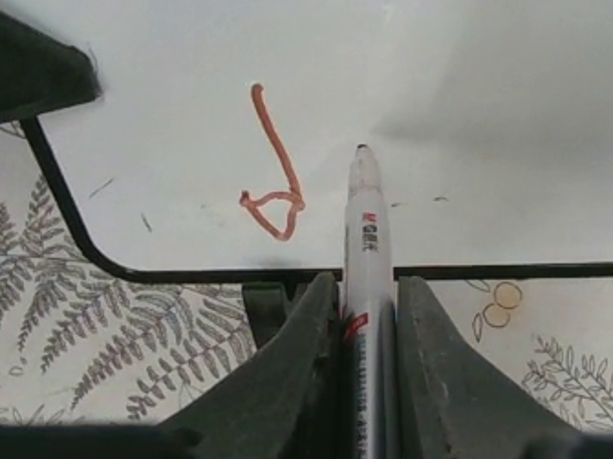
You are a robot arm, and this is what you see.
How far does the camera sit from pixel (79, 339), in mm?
~297 mm
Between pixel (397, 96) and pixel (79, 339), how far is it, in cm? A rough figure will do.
~16 cm
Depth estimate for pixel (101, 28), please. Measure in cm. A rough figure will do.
~22 cm
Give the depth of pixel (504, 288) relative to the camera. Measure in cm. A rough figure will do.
~27 cm
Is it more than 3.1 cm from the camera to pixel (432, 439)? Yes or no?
yes
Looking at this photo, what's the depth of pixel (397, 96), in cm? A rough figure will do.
~21 cm
